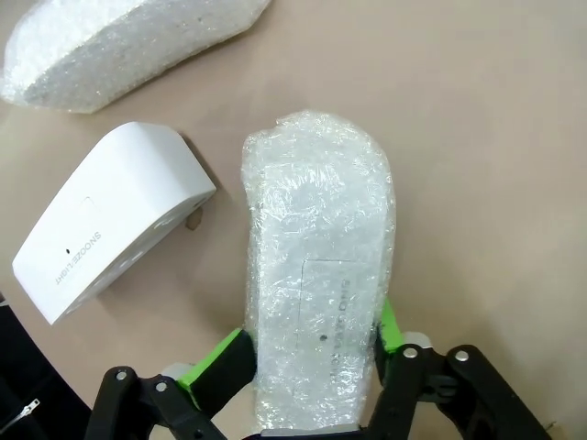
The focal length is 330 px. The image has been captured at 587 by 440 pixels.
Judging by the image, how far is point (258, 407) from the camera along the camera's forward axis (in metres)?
0.127

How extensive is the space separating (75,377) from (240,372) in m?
0.249

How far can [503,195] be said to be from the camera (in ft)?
0.597

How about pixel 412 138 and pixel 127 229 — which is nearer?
pixel 127 229

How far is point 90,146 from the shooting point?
8.08 inches

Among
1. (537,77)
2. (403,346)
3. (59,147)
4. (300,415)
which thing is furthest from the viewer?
(59,147)

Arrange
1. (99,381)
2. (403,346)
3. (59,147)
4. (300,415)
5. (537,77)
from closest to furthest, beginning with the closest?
(403,346) → (300,415) → (537,77) → (59,147) → (99,381)

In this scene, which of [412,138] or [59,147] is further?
[59,147]

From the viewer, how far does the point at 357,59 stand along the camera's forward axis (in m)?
0.178

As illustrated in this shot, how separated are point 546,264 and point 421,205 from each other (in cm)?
11.0

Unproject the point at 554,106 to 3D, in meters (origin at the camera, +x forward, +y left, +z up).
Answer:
(0.166, -0.180, 0.080)

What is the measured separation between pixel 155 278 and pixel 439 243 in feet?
0.626

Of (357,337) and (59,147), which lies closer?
(357,337)

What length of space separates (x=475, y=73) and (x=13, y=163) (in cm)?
36.9

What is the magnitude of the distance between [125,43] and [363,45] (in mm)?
134

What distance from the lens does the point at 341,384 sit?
12.6cm

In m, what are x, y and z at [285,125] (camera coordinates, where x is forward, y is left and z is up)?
(0.126, 0.003, 0.038)

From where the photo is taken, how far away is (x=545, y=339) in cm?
19.4

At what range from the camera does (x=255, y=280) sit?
4.76 inches

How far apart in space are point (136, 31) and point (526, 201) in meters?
0.248

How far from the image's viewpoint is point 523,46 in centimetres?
16.1

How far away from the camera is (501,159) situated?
0.178m

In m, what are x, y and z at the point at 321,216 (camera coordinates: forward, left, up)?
(0.115, -0.010, 0.002)
